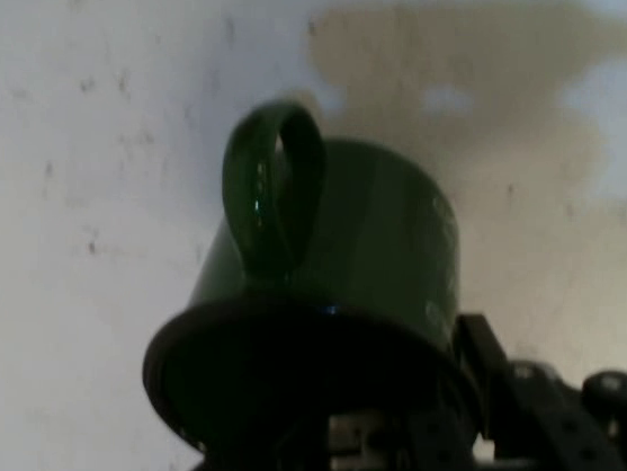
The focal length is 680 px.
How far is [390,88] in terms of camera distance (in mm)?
248

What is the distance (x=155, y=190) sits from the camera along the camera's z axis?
287mm

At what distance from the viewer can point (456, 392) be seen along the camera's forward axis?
145 millimetres

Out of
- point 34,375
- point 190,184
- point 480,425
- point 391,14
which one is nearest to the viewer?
point 480,425

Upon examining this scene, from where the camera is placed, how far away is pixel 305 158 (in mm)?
171

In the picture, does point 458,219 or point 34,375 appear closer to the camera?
point 458,219

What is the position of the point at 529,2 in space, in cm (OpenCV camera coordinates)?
(7.2, -7.8, 22.7)

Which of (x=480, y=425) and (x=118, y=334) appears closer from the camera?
(x=480, y=425)

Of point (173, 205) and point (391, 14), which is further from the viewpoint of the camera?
point (173, 205)

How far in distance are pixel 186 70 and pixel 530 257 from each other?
0.15 metres

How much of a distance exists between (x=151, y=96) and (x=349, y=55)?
0.268 feet

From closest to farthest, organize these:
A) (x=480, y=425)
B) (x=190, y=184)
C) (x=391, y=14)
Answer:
(x=480, y=425), (x=391, y=14), (x=190, y=184)

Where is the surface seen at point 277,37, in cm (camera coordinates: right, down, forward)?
(-1.3, -7.3, 25.1)

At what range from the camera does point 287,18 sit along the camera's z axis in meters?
0.25

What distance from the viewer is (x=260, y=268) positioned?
0.14 metres

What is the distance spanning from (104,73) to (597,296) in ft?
0.69

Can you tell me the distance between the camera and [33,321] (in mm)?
329

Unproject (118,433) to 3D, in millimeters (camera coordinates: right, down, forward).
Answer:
(-96, 98, 342)

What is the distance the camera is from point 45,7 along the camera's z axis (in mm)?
270

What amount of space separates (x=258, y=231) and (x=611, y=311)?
7.12 inches

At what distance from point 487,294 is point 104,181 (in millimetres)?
165

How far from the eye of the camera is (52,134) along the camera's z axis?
289 mm

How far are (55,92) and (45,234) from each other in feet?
0.21
